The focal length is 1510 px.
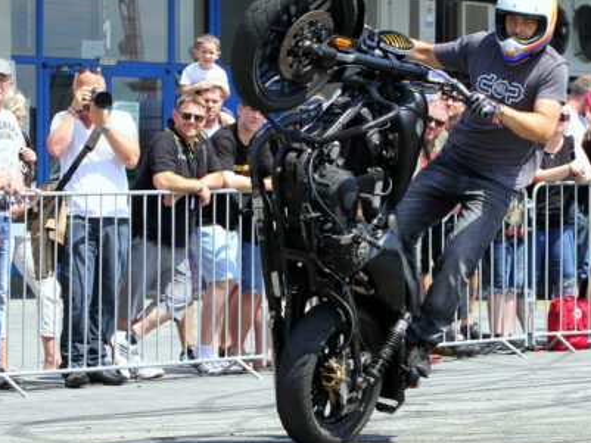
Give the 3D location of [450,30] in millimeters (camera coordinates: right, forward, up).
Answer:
(2088, 20299, 2586)

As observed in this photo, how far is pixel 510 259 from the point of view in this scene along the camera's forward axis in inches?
441

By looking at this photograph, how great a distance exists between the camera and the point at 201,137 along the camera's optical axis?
1031cm

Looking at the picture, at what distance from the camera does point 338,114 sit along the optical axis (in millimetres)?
6498

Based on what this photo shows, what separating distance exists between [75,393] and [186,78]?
4717mm

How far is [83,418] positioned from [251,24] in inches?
107

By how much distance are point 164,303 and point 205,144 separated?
1.12 metres

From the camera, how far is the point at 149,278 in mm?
10038

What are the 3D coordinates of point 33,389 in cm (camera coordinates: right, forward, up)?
(-163, 938, -104)

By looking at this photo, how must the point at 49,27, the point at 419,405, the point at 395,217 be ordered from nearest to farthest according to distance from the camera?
the point at 395,217 → the point at 419,405 → the point at 49,27

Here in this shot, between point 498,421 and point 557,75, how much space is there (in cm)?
171

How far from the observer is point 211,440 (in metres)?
6.93

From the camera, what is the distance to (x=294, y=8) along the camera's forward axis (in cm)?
638

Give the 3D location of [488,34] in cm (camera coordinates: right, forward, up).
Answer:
(94, 730, 91)

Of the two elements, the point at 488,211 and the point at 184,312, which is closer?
the point at 488,211

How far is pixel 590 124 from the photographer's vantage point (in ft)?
40.9

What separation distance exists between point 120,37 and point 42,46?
3.56ft

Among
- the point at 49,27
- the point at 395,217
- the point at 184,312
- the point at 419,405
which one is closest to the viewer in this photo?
the point at 395,217

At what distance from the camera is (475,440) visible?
6.68 m

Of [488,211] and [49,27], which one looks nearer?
[488,211]

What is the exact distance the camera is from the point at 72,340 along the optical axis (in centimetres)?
955

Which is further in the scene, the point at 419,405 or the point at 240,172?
the point at 240,172

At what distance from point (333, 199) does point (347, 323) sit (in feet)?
1.81
